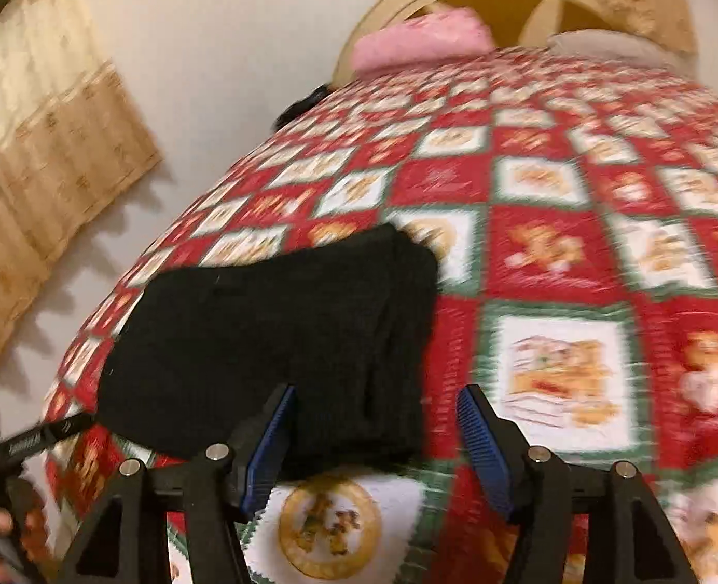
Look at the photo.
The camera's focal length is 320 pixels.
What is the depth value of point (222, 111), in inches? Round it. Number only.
58
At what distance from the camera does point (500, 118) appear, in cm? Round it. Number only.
37
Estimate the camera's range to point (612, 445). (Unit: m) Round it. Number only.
0.09
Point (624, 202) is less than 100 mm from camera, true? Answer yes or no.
No
